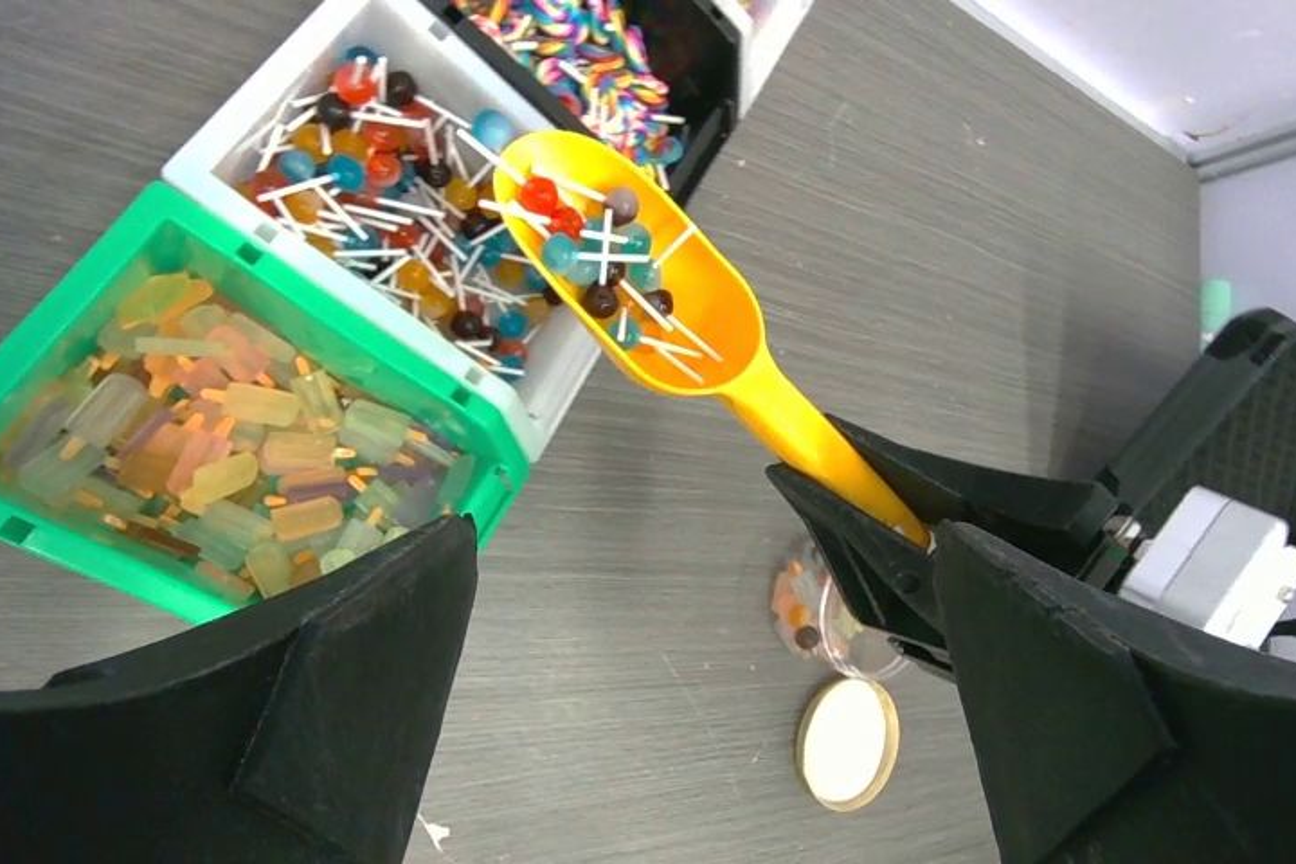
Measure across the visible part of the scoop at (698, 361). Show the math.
Physical span ~ 5.2 cm
Edge pixels: (664, 393), (759, 307)
Span in the image = sqrt((759 - 664)**2 + (393 - 307)**2) = 128 px
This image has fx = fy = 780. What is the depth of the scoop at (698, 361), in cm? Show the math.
Depth = focal length * physical span / span in the image = 780 * 5.2 / 128 = 31.7 cm
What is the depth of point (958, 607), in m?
0.135
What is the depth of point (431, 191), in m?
0.359
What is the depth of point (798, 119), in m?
0.530
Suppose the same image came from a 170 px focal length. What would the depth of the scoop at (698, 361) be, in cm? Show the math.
Depth = focal length * physical span / span in the image = 170 * 5.2 / 128 = 6.9 cm
